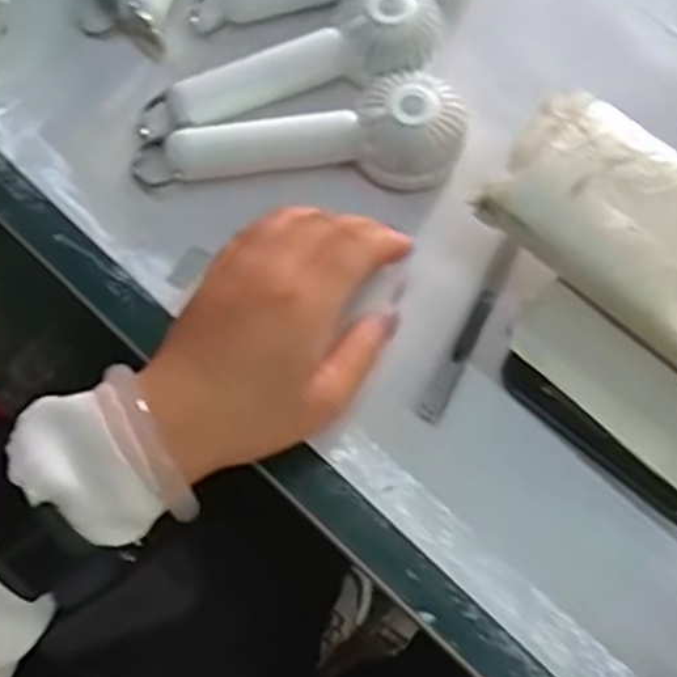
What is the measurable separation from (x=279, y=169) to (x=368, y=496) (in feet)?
0.562

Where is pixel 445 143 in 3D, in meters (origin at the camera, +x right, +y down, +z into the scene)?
(0.053, -0.096, 0.405)

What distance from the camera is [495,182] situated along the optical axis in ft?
1.195

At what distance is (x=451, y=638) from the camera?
1.131ft

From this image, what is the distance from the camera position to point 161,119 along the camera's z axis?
42.9 centimetres

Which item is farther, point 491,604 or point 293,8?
point 293,8

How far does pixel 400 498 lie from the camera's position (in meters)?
0.365

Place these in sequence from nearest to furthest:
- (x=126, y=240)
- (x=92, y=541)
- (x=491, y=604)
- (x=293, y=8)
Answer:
(x=92, y=541), (x=491, y=604), (x=126, y=240), (x=293, y=8)

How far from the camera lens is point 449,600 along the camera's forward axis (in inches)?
13.77

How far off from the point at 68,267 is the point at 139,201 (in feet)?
0.160

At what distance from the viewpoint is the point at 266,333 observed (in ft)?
1.061

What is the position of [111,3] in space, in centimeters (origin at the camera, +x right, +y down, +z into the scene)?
(-12.3, -18.2, 44.5)

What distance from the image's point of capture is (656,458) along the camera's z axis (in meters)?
0.345

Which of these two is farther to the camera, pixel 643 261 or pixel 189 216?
pixel 189 216

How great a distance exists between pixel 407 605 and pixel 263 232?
0.174 m

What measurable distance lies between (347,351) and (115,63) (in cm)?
21.9

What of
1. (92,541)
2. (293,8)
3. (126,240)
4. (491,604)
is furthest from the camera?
(293,8)

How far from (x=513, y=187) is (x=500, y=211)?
0.038 ft

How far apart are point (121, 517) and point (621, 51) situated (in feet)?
1.210

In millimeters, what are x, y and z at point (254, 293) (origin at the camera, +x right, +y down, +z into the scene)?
(-34, -18, 335)

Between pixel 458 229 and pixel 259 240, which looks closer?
pixel 259 240

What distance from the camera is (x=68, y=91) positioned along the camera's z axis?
441 mm

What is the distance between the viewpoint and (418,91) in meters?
0.408
